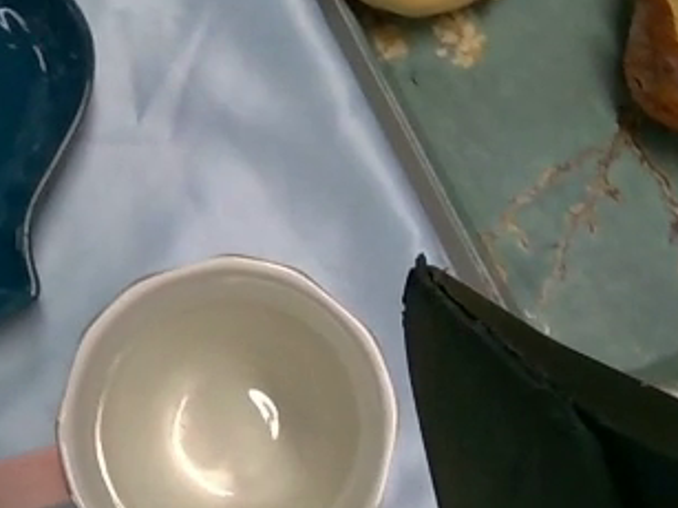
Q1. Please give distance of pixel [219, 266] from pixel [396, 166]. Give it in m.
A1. Around 0.136 meters.

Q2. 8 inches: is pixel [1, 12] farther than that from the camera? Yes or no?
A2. Yes.

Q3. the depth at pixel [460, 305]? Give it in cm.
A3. Around 12.8 centimeters.

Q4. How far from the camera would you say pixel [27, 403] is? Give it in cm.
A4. Around 31.0 centimeters.

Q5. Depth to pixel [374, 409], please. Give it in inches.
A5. Around 8.8 inches.

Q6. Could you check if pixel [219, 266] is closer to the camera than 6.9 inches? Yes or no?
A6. No.

